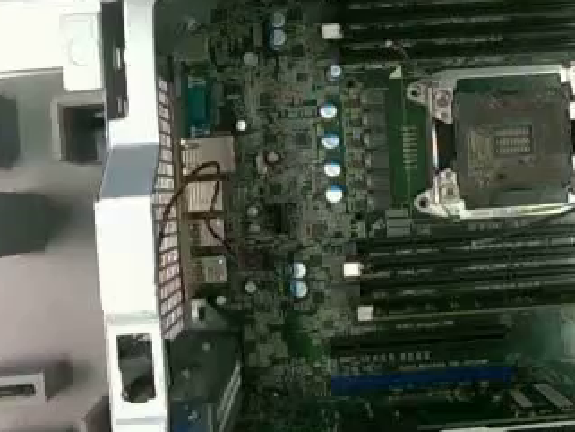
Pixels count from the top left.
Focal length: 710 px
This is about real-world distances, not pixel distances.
Please give distance of pixel (400, 94) from pixel (360, 298). No need to be exact. -> 10 cm
What distance is pixel (550, 194) from the camera at? No need to be exact. -> 35 cm
At what distance from the camera does pixel (360, 298) appear? No need to be exact. -> 34 cm
